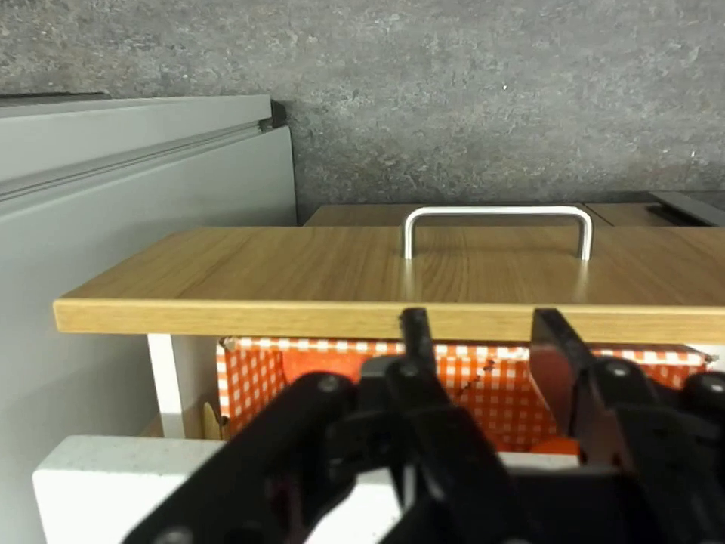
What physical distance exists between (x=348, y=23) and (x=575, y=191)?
53.5 cm

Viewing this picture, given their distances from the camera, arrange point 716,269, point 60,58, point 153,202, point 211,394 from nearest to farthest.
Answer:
point 716,269
point 211,394
point 153,202
point 60,58

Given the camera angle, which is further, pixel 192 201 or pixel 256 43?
pixel 256 43

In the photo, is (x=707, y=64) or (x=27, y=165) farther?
(x=707, y=64)

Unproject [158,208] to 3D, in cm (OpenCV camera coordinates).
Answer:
(-20.2, -6.3, 55.5)

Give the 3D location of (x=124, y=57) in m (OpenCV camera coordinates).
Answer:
(-0.470, -0.426, 1.112)

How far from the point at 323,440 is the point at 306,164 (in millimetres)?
1056

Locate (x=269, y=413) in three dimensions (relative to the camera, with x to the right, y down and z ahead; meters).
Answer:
(-0.018, 0.028, 0.110)

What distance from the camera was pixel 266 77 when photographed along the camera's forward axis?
42.65 inches

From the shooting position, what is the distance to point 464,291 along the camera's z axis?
27.4 centimetres

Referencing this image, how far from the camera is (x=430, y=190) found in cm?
111.1

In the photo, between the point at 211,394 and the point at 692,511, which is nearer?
the point at 692,511

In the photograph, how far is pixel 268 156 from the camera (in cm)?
94.9

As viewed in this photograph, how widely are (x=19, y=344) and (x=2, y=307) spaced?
0.095 feet

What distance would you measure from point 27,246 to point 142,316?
14.6cm

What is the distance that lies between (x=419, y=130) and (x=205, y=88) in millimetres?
433

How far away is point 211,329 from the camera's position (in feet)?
0.91

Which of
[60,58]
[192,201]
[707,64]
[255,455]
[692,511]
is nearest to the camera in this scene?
[692,511]

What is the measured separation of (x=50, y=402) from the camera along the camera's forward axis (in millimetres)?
391

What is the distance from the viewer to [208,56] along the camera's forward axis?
108.7 cm

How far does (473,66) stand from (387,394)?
100.4 centimetres

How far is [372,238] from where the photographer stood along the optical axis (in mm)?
365

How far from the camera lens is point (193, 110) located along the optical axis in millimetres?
654
